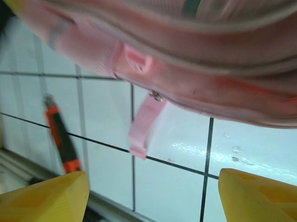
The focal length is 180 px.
- How far back from the lens is the ribbed webbing strap at column 144, row 125 (cm)? Leave out the unit.
= 23.1
- Point column 162, row 203 closer than the knife at column 61, row 134? Answer yes or no.
= Yes.
- Please compute the straight-line distance between the knife at column 61, row 134 and the ribbed webbing strap at column 144, row 125. Answer in cm. Leave out the unit.
= 17.0
- Is point column 40, row 55 further back in the scene than point column 165, row 169? Answer yes or no.
= Yes.
